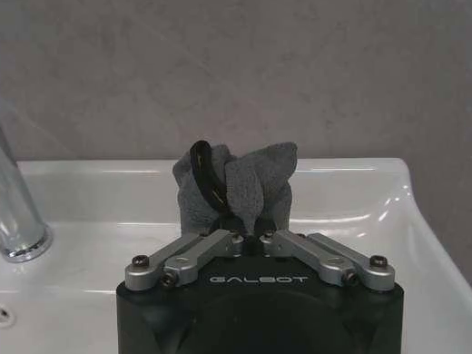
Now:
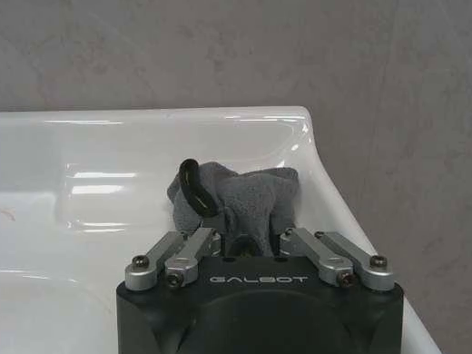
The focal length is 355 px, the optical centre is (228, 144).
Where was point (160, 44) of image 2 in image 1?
[286, 110]
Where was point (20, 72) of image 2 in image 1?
[173, 130]
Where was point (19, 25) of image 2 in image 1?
[177, 97]
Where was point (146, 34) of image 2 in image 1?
[276, 103]
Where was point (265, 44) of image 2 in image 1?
[373, 110]
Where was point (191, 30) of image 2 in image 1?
[312, 99]
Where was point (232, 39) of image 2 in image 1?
[346, 106]
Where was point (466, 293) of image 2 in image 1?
out of view
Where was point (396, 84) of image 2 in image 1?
out of view
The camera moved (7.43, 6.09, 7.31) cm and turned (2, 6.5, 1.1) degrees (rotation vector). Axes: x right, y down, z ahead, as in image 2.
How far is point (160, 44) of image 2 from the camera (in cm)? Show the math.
In image 1: (286, 110)
Lens distortion: small
Without the rotation = (286, 110) rotated by (-2, -6.5, -1.1) degrees = (245, 122)
Disparity in x = 245 - 160 = 85 px
Pixels from centre = 245 - 228 = 17 px
Depth = (focal length * move right - pixels from centre * move ahead) / disparity = (355 * 7.43 - 17 * 7.31) / 85 = (2637.65 - 124.27) / 85 = 2513.38 / 85 = 29.6 cm
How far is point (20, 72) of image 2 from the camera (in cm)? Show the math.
In image 1: (173, 130)
Lens distortion: small
Without the rotation = (173, 130) rotated by (-2, -6.5, -1.1) degrees = (131, 144)
Disparity in x = 131 - 20 = 111 px
Pixels from centre = 131 - 228 = -97 px
Depth = (focal length * move right - pixels from centre * move ahead) / disparity = (355 * 7.43 - (-97) * 7.31) / 111 = (2637.65 - (-709.07)) / 111 = 3346.72 / 111 = 30.2 cm
